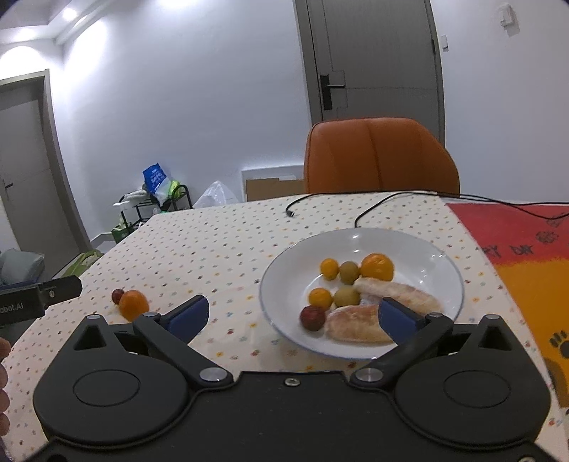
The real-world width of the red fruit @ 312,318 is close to 2.5 cm.
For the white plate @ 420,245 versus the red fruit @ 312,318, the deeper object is the white plate.
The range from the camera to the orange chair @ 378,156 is 70.0 cm.
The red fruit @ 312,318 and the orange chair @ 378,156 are 59.4 cm apart.
